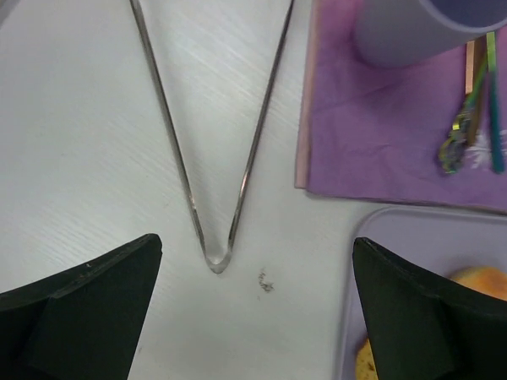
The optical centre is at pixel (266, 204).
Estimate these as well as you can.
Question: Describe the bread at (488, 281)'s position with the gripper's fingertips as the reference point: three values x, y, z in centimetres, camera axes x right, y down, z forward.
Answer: [18.6, 4.6, 11.7]

